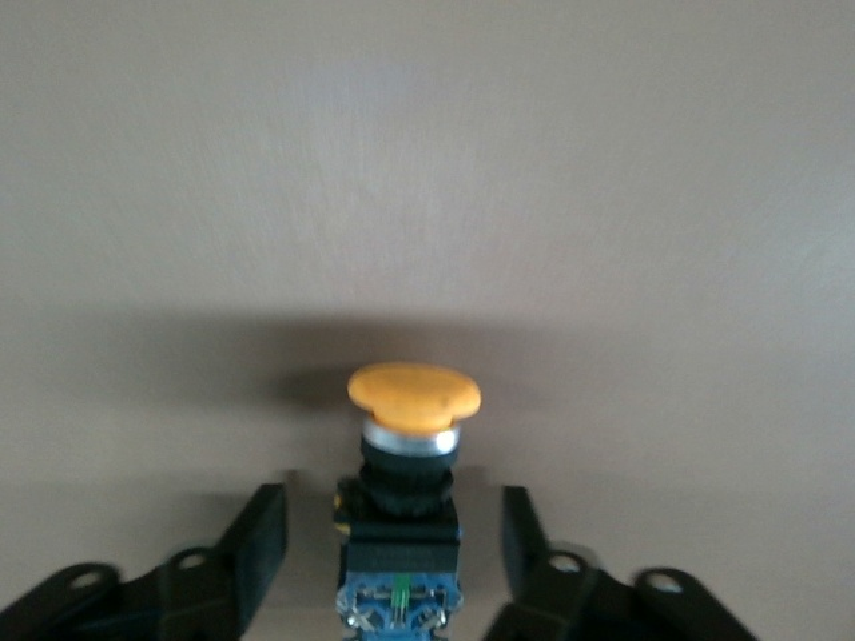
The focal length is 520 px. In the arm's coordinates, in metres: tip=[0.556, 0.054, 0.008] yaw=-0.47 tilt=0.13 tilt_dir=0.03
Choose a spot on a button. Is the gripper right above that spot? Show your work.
Button: at (405, 496)
Spot straight below the gripper: (396, 510)
Gap right in the picture: about 0.002 m
Gap up in the picture: about 0.012 m
Picture right, in the arm's axes = (cos(yaw), sin(yaw)) = (cos(-0.47), sin(-0.47)) = (0.892, -0.453)
Picture up, in the arm's axes = (-sin(yaw), cos(yaw)) = (0.453, 0.892)
Move = gap right * picture right + gap up * picture up = 0.002 * (0.892, -0.453) + 0.012 * (0.453, 0.892) = (0.007, 0.010) m
Target = tip + move = (0.556, 0.054) + (0.007, 0.010) = (0.563, 0.064) m
Length of the move = sqrt(0.007^2 + 0.010^2) = 0.012 m
Lined up (within 0.02 m)? 0.012 < 0.02, so yes
